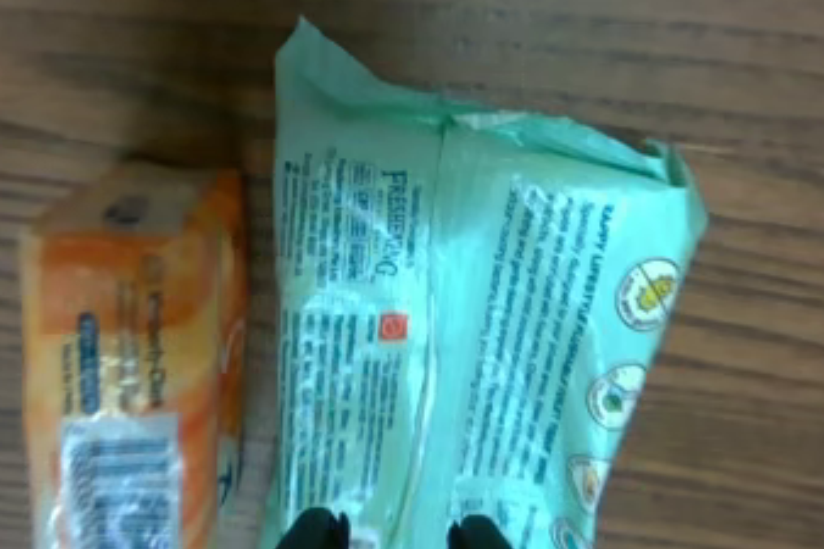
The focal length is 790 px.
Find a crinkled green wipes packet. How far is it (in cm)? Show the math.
Location: (491, 233)
Endpoints: (281, 313), (630, 413)
Apparent size = sqrt((630 - 281)**2 + (413 - 313)**2) = 363 px
True size ~ 6.4 cm
Distance = focal length * true size / apparent size = 790 * 6.4 / 363 = 13.9 cm
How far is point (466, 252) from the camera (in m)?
0.133
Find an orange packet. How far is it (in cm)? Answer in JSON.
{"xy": [132, 250], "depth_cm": 10.5}
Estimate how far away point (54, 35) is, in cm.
14.6
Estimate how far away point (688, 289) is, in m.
0.168
